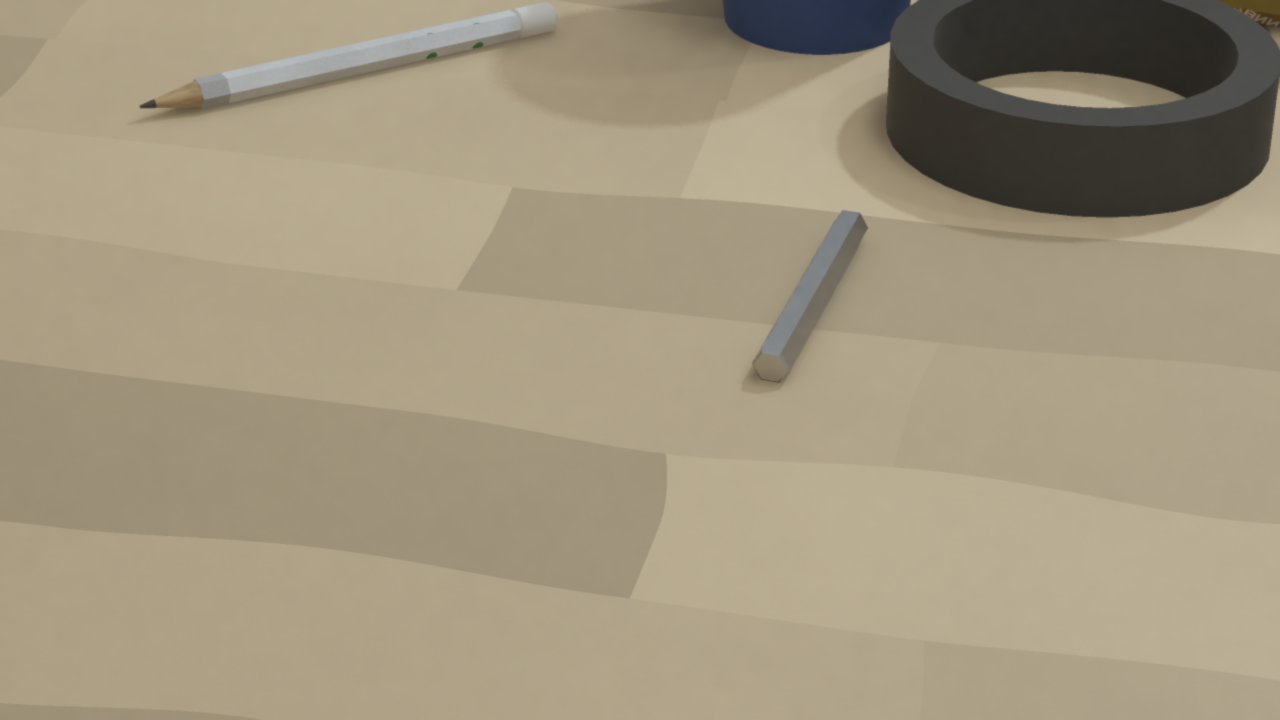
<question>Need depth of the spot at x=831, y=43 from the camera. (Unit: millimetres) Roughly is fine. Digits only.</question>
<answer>759</answer>
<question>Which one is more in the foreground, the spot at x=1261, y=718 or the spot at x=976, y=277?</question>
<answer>spot at x=1261, y=718</answer>
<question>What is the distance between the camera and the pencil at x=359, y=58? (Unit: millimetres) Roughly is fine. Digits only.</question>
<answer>743</answer>
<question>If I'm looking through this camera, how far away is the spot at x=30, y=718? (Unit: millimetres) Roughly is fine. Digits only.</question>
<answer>502</answer>
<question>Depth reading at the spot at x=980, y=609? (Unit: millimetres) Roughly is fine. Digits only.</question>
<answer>534</answer>
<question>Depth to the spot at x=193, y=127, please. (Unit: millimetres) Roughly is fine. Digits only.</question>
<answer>718</answer>
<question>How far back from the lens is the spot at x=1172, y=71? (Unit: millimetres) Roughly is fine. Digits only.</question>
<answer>739</answer>
